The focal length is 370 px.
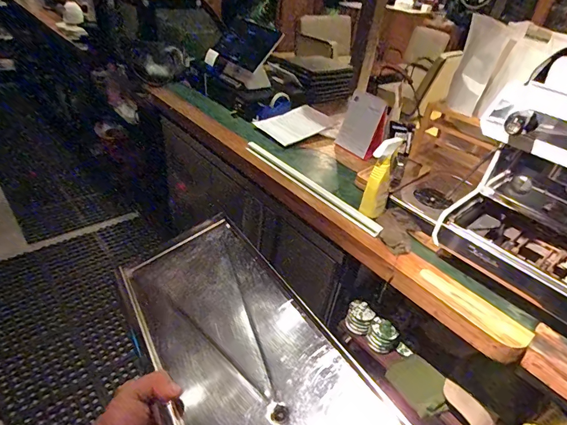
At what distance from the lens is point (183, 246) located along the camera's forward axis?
1.983 ft

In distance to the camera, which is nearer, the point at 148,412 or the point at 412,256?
the point at 148,412

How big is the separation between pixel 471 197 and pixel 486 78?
482mm

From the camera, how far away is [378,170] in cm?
101.0

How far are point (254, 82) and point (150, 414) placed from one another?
157.2cm

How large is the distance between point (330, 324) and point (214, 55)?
1.218 metres

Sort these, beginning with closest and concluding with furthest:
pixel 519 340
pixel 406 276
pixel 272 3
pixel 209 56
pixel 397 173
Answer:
pixel 519 340 → pixel 406 276 → pixel 397 173 → pixel 209 56 → pixel 272 3

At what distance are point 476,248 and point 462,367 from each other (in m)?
0.393

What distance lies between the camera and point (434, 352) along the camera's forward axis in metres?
1.109

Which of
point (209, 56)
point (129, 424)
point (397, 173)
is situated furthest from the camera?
point (209, 56)

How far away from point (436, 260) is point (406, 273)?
124 millimetres

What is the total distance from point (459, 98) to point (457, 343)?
79.6 centimetres

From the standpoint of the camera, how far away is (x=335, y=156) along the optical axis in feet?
4.593

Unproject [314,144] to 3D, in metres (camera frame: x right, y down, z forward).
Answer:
(0.122, -0.272, 1.473)

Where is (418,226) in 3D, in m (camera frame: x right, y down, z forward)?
(0.390, 0.041, 1.065)

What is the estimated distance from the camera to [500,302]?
2.965 feet

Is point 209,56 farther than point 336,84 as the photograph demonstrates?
No

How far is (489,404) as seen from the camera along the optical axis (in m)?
1.011

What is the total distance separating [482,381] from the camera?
40.65 inches

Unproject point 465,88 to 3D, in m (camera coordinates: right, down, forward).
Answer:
(0.604, -0.413, 1.231)

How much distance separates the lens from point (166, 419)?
0.399m

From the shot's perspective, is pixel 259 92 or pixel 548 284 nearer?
pixel 548 284

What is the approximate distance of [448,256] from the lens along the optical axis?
0.985 m
